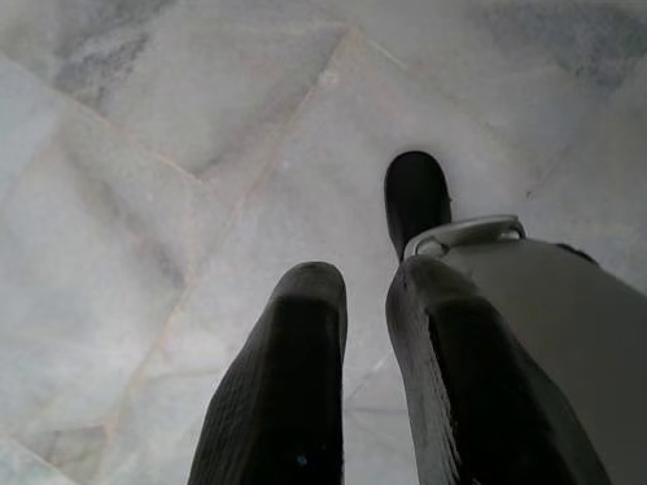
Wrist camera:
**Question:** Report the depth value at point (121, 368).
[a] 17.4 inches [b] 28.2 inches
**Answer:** b

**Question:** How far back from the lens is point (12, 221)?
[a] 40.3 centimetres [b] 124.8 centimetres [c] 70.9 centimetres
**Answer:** c

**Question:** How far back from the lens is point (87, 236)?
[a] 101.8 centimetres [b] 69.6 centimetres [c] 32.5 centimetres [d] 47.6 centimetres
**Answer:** b

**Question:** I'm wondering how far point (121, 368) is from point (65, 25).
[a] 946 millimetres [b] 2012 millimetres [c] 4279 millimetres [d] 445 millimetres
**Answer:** d

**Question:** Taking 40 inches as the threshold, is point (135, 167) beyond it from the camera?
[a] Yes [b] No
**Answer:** b

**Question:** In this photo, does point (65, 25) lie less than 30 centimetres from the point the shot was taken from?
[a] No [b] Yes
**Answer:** a

